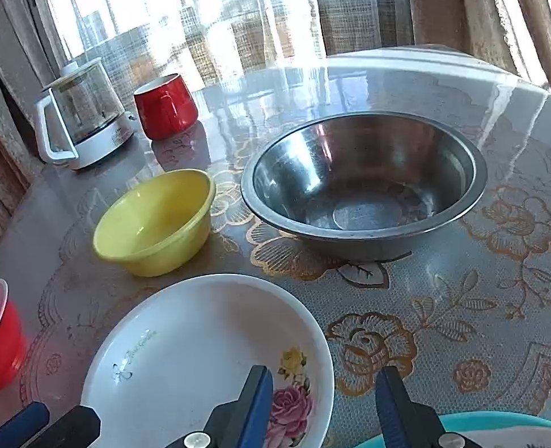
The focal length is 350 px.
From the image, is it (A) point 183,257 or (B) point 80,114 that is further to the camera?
(B) point 80,114

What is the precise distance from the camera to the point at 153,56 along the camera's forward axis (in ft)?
2.910

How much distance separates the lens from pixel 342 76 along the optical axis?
57.4 centimetres

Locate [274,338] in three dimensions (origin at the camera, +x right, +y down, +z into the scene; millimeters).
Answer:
(-2, 66, 193)

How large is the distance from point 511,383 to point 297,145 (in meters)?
0.241

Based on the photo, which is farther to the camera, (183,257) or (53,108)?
(53,108)

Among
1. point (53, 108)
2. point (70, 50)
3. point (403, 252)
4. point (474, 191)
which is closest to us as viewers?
point (474, 191)

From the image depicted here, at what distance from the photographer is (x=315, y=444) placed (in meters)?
0.125

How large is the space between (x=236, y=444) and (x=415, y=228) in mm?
143

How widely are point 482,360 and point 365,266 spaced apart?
0.102 m

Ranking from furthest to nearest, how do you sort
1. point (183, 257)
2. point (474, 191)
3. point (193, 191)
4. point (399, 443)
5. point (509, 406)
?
point (193, 191), point (183, 257), point (474, 191), point (509, 406), point (399, 443)

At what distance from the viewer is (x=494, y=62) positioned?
0.732 meters

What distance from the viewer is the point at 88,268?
1.036 feet

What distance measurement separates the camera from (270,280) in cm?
24.3

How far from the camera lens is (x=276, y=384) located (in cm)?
17.3

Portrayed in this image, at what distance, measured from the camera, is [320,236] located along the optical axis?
0.612ft

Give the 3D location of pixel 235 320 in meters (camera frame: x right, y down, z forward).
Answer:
(-0.025, 0.058, 0.208)

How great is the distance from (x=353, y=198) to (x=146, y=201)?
19.2cm

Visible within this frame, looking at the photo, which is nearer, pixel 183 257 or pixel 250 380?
pixel 250 380

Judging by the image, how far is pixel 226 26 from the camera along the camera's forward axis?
2.869ft

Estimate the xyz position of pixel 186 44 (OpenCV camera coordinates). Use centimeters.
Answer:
(-27.5, -53.5, 91.1)

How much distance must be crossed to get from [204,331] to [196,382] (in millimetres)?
34

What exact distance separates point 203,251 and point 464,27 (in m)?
0.962
